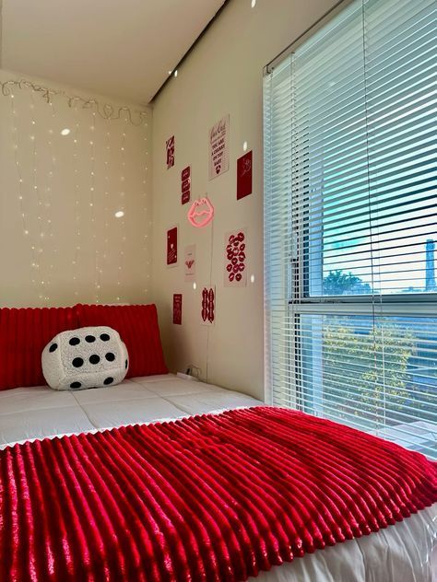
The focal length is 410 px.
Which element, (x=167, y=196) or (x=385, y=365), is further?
(x=167, y=196)

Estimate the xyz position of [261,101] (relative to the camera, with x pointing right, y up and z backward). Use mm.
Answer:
(181, 800, -1738)

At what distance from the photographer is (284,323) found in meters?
1.61

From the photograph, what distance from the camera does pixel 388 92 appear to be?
3.92 ft

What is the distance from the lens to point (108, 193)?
274 centimetres

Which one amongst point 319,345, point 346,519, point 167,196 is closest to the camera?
point 346,519

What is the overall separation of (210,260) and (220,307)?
27 centimetres

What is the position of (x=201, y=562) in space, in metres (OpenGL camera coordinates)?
(-0.03, -0.41, -0.62)

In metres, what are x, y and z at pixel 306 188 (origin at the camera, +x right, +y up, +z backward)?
(0.33, 0.39, -1.55)

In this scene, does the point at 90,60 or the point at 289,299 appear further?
the point at 90,60

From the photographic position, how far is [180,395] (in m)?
1.70

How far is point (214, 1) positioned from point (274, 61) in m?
0.59

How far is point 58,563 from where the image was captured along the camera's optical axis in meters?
0.57

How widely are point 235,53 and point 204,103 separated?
336 millimetres

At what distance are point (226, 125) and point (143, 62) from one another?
826mm

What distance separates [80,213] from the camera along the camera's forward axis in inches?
104

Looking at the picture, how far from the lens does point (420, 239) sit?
43.8 inches

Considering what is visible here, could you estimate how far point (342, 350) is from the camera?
1.37 meters

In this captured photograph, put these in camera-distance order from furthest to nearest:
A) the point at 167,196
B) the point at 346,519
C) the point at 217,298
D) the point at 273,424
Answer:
the point at 167,196 → the point at 217,298 → the point at 273,424 → the point at 346,519

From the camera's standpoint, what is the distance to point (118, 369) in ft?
6.47

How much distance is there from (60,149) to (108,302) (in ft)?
3.33

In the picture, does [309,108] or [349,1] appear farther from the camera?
[309,108]

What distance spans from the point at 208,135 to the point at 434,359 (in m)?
1.58
